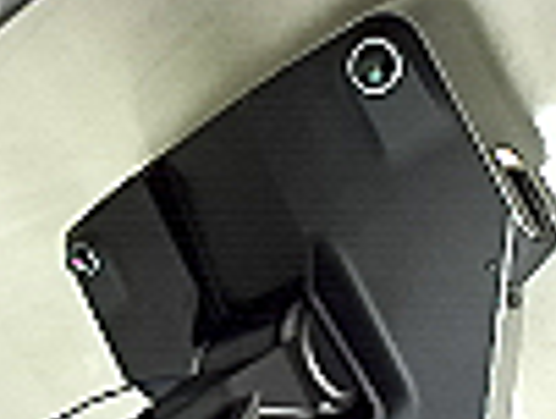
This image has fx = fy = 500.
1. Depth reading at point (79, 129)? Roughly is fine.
44 inches
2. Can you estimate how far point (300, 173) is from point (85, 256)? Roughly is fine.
15 inches
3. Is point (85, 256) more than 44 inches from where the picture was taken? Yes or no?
No
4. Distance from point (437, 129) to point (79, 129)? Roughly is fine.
34 inches
